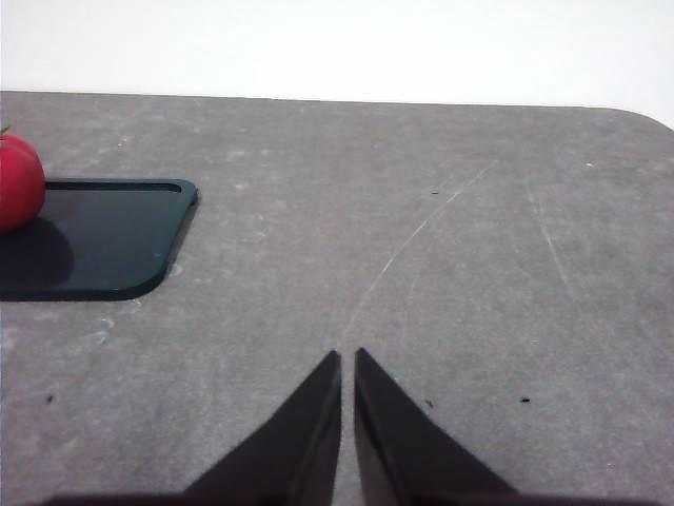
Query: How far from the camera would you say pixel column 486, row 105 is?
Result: Approximately 69.6cm.
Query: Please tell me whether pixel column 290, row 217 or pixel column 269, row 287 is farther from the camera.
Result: Pixel column 290, row 217.
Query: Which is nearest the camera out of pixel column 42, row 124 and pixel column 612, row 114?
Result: Pixel column 42, row 124.
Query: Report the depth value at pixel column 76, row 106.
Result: Approximately 60.8cm.
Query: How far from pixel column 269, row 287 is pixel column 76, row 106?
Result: Approximately 45.4cm.
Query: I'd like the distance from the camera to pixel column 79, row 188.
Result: Approximately 42.5cm.
